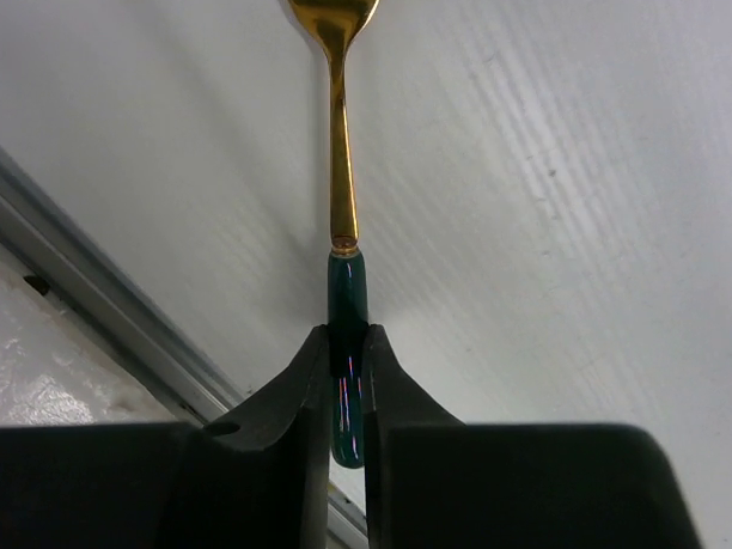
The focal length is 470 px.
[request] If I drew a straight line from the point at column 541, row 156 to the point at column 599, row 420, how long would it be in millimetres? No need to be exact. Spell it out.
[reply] one hundred seven millimetres
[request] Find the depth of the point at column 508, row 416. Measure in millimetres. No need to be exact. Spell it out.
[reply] one hundred seventy-six millimetres
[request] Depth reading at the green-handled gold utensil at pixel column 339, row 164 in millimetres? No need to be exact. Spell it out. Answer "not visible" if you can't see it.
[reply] one hundred thirty-two millimetres
